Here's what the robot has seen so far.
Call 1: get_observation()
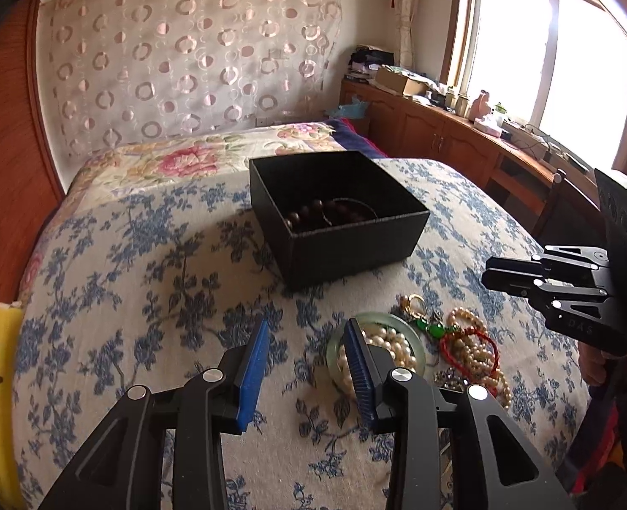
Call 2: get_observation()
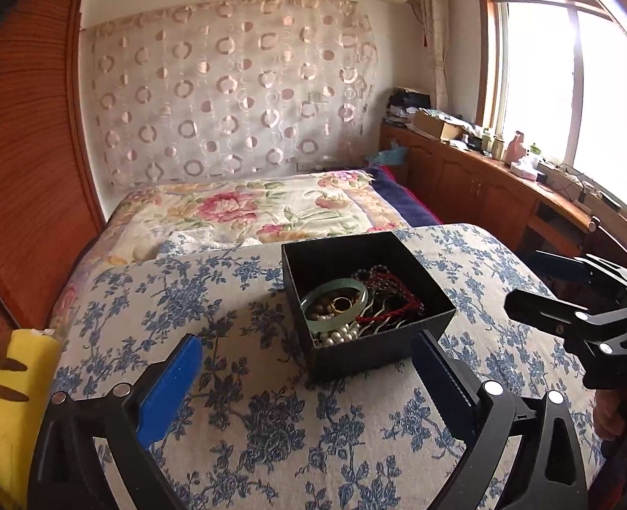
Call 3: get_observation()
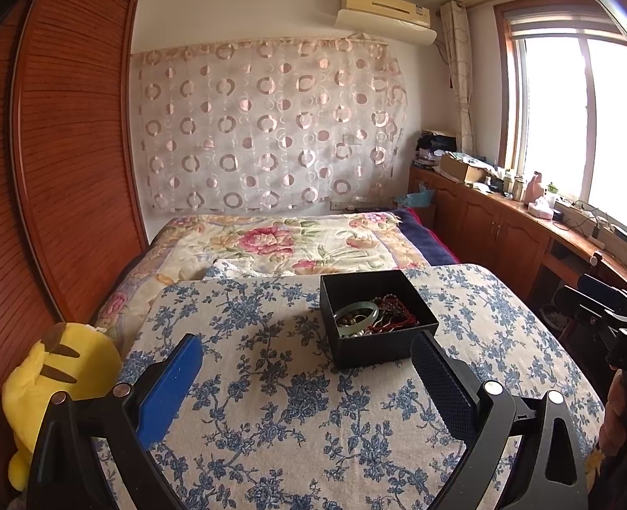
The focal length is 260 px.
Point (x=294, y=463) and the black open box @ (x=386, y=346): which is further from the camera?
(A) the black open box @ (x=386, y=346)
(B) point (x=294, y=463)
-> (A)
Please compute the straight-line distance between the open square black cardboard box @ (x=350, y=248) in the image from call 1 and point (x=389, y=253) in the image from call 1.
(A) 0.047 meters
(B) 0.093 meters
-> (A)
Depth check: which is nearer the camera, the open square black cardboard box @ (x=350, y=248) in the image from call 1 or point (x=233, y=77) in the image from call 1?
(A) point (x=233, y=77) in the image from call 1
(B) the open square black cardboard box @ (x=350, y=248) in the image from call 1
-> (B)
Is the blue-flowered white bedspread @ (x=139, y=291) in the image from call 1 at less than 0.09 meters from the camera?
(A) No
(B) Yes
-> (A)
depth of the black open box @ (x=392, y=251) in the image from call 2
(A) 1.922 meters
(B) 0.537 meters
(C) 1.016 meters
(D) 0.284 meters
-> (D)
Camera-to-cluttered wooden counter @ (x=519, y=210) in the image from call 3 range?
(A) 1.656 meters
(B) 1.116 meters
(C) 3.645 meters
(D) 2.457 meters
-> (B)
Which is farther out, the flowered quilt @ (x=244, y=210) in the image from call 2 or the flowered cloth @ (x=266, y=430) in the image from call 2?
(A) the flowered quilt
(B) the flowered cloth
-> (A)
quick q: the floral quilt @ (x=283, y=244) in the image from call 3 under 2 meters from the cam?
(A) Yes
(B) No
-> (A)
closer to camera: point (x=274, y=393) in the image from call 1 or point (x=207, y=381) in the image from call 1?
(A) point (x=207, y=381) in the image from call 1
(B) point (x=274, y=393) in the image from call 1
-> (A)
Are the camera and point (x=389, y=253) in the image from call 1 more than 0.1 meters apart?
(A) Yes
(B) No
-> (A)
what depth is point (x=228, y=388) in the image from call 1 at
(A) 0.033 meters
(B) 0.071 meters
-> (B)
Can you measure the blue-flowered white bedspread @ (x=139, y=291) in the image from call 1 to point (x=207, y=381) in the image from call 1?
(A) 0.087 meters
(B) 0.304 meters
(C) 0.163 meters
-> (C)
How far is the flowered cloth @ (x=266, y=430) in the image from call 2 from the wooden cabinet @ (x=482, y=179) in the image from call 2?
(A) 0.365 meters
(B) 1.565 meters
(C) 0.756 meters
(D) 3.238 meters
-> (B)
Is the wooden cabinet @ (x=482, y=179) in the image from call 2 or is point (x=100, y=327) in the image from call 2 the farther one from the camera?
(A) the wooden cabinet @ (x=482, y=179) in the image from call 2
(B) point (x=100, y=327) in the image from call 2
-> (A)
